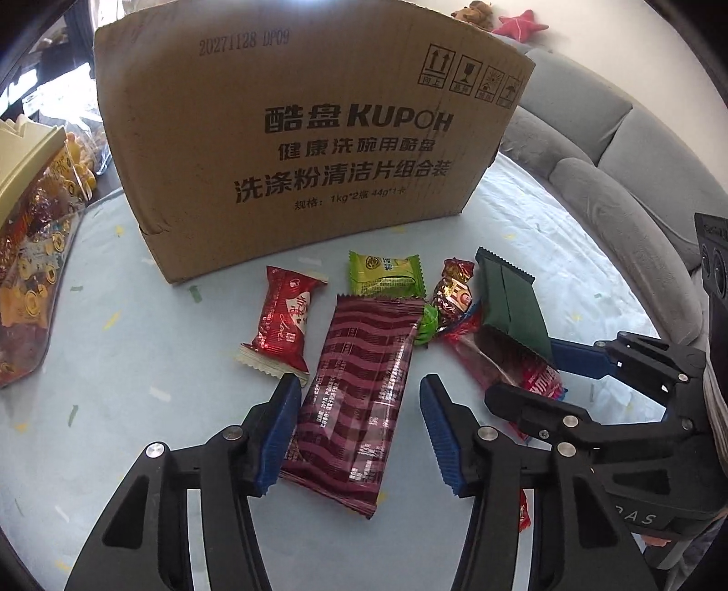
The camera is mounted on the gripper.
Q: I want to know how far the maroon wrapper @ (359, 399) is from the camera. Reply in plain English.
A: Around 10.8 cm.
Q: Depth estimate for the cardboard box @ (314, 136), please. Reply in plain English.
A: Its depth is about 10.8 cm.
Q: Which has more distance from the camera: pixel (344, 167) or pixel (591, 279)? Reply in plain English.
A: That would be pixel (591, 279).
Q: Checking: how far is the maroon wrapper @ (359, 399) from the cardboard box @ (314, 136)? Reply in plain English.
A: That's roughly 11.6 cm.
Q: what is distance of pixel (429, 80) to the camera
Reply in plain English.
A: 9.9 cm or so.
Q: Taking 10 cm as the threshold, is pixel (570, 398) beyond it from the camera?
A: Yes
Q: Tell me the distance from the viewpoint to pixel (176, 408). Reply in plain English.
A: 10.6 cm or so.
Q: distance from camera to pixel (206, 520)? Reply in plain English.
A: It's 4.2 cm away.
